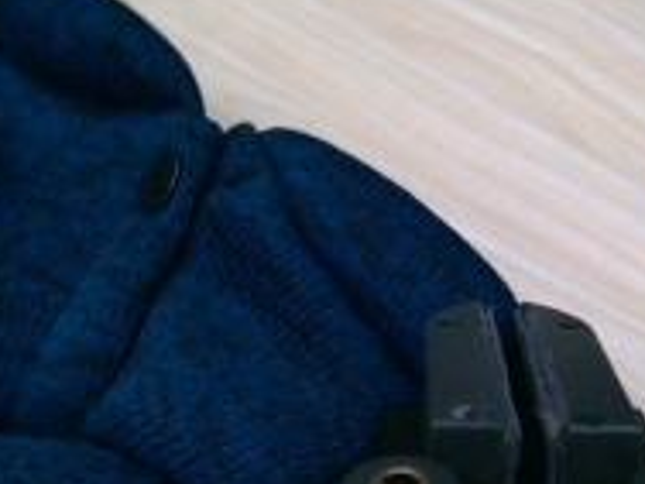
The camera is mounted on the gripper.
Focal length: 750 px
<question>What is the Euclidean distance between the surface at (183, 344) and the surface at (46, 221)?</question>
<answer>Roughly 1.7 in in a straight line.</answer>
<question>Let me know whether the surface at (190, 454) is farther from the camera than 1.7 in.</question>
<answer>yes</answer>
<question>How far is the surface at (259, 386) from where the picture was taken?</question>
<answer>About 3.9 in from the camera.</answer>
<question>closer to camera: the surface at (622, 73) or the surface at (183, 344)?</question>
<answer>The surface at (183, 344) is nearer.</answer>
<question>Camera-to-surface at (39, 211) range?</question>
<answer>Around 5.4 in.</answer>
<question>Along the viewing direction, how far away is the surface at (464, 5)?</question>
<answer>Around 12.5 in.</answer>
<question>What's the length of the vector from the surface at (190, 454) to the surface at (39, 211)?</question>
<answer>Roughly 2.4 in.</answer>
